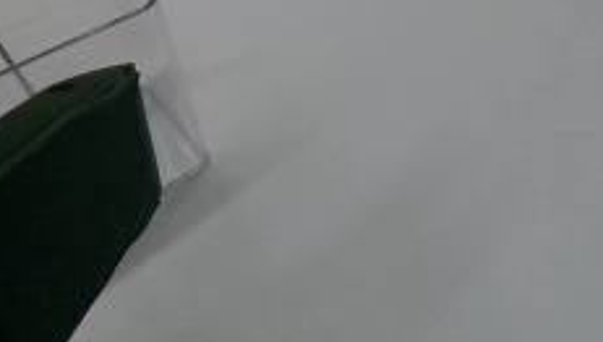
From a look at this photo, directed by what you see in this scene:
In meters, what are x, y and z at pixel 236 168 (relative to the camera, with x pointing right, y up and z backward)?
(-0.026, 0.001, -0.241)

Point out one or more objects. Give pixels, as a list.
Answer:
- clear box (40, 24)

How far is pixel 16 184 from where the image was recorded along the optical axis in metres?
0.067

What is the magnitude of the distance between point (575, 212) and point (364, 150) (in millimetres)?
91

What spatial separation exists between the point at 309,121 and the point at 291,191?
3.7cm

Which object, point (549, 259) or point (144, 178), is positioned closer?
point (144, 178)

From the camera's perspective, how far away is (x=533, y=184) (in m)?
0.225

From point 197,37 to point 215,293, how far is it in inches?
5.22

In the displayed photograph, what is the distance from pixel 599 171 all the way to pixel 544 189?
27mm

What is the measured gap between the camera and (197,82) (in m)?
0.268

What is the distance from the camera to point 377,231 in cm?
22.0

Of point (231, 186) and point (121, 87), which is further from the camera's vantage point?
point (231, 186)

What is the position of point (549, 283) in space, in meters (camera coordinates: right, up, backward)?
(0.093, -0.042, -0.202)

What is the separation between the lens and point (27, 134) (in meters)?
0.071

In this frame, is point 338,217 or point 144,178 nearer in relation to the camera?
point 144,178

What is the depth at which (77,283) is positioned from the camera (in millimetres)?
75

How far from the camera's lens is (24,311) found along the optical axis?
6.8cm

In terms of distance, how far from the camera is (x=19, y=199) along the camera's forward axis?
0.220ft
